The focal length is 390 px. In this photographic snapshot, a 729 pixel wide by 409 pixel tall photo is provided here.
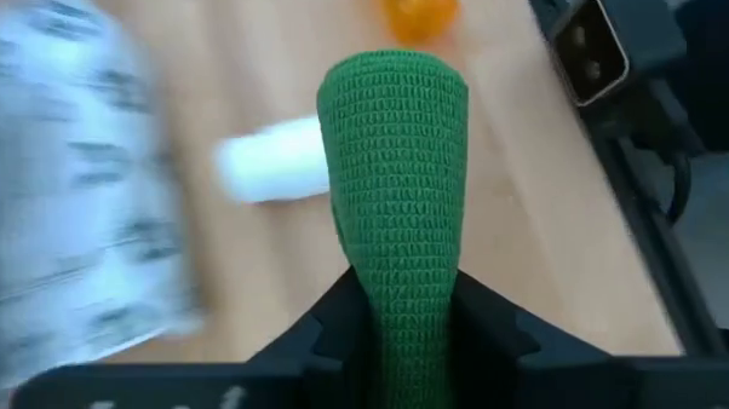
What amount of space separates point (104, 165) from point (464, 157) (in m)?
0.170

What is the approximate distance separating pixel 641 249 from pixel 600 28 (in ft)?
0.353

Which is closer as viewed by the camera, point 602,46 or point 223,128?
point 602,46

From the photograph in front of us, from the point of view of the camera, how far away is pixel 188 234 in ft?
0.729

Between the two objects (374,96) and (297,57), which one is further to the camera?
(297,57)

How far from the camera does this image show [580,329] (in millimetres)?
193

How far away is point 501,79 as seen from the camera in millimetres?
209

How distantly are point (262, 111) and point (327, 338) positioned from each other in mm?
185

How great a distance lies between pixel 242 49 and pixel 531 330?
22.3cm

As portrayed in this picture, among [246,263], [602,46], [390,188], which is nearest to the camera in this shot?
[390,188]

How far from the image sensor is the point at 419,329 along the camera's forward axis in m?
0.080

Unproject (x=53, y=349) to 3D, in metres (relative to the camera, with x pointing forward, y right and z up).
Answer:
(0.178, -0.144, -0.067)

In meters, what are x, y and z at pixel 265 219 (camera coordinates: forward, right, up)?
(0.218, -0.055, -0.008)

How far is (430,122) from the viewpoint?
83mm

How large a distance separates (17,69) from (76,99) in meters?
0.040

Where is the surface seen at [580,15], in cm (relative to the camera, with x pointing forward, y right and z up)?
(16.9, 9.3, 8.2)

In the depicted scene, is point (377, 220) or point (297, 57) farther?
point (297, 57)

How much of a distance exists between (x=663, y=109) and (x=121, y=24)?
296 millimetres

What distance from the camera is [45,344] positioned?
0.179 meters

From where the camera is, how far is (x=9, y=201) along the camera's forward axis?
19.0 cm

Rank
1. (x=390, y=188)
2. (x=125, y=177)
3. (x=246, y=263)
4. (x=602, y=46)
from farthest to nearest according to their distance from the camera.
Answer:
(x=246, y=263), (x=125, y=177), (x=602, y=46), (x=390, y=188)

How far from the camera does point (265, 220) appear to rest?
218mm

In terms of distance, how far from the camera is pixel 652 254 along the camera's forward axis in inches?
7.56
